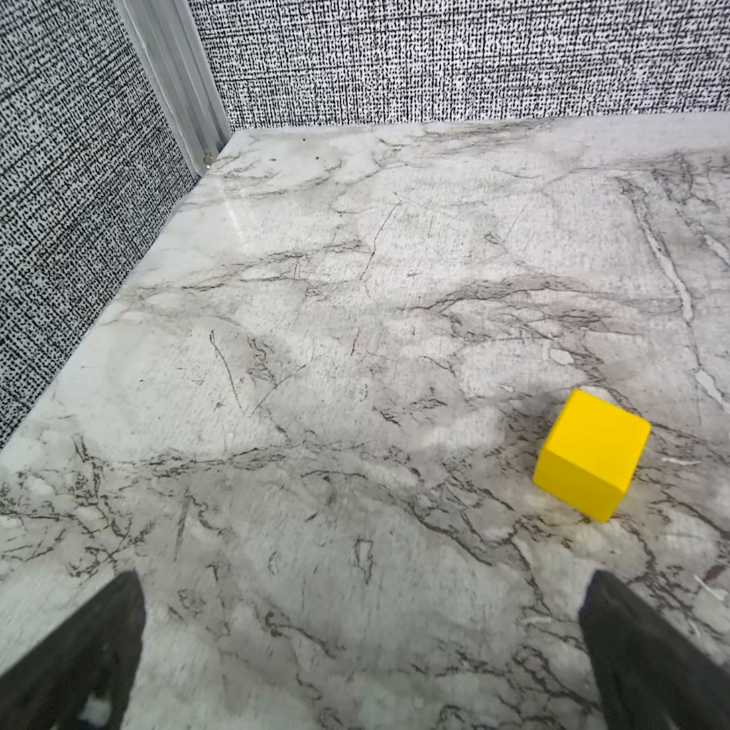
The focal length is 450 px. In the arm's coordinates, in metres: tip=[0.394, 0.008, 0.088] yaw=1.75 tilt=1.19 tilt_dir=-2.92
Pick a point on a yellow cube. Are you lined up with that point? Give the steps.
Yellow cube: at (595, 443)
Going straight down, the gripper lands at: (384, 656)
Offset right in the picture ≈ 0.081 m
Offset up in the picture ≈ 0.054 m
Picture right, in the arm's axes = (cos(yaw), sin(yaw)) = (cos(1.75), sin(1.75)) = (-0.178, 0.984)
Picture up, in the arm's axes = (-sin(yaw), cos(yaw)) = (-0.984, -0.178)
Move = offset right × picture right + offset up × picture up = 0.081 × (-0.178, 0.984) + 0.054 × (-0.984, -0.178) = (-0.068, 0.070) m
New position = tip + move = (0.394, 0.008) + (-0.068, 0.070) = (0.326, 0.078) m
Distance to move = √((-0.068)² + 0.070²) = 0.098 m
Lined up (within 0.02 m)? 0.098 ≥ 0.02, so no
